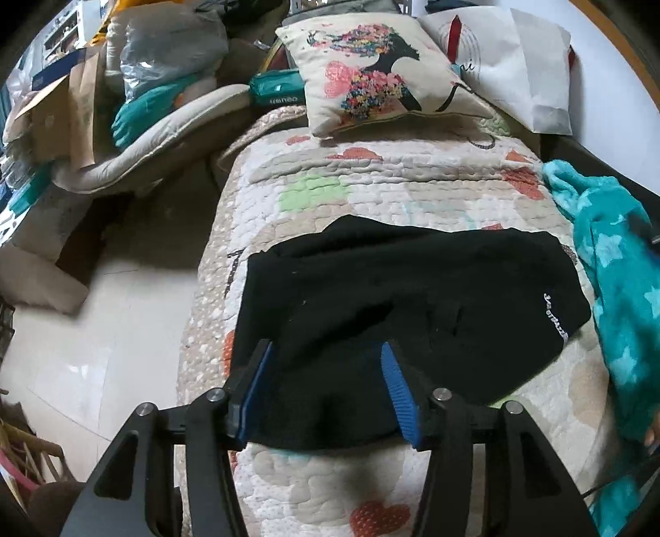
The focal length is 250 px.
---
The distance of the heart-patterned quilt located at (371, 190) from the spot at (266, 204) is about 0.146 meters.
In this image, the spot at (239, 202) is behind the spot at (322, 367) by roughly 0.168 meters.
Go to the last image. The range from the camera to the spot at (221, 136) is 0.462 meters.
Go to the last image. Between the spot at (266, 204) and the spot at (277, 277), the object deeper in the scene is the spot at (266, 204).
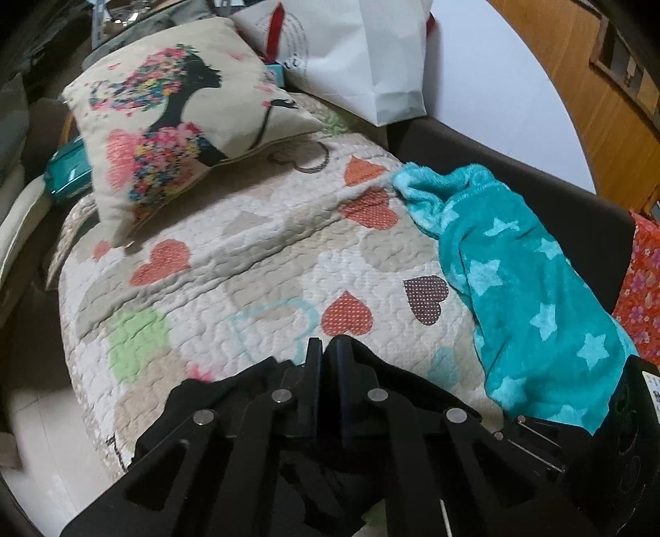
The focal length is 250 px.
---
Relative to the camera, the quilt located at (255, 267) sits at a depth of 0.313 meters.
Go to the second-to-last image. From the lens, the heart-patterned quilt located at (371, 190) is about 0.333 meters away.
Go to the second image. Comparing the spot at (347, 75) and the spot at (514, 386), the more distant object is the spot at (347, 75).
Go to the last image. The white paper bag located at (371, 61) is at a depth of 0.346 meters.
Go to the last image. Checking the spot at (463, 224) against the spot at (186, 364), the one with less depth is the spot at (186, 364).
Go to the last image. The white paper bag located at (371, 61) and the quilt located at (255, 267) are 0.434 meters apart.
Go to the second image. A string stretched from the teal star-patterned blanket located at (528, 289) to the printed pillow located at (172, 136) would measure 0.513 meters.
